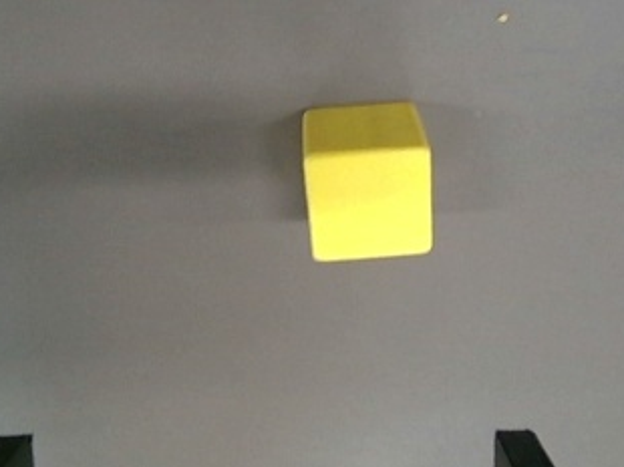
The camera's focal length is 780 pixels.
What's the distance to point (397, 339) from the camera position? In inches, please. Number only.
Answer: 15.9
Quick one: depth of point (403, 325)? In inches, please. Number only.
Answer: 15.8
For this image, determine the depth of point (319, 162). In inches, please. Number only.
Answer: 11.9
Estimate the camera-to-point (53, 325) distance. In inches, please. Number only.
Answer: 15.7
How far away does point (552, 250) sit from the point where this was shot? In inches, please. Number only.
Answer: 14.9
